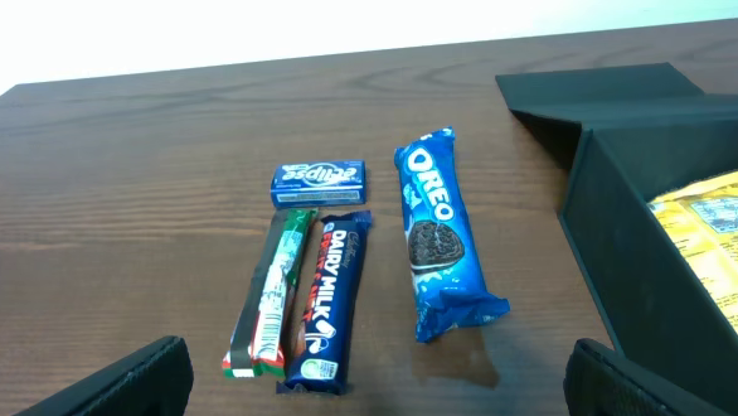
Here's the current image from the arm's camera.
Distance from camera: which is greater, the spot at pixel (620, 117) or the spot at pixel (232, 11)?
the spot at pixel (232, 11)
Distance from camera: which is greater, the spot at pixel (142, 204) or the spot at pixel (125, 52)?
the spot at pixel (125, 52)
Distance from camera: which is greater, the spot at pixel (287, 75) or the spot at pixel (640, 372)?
the spot at pixel (287, 75)
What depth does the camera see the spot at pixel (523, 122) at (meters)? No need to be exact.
0.41 meters
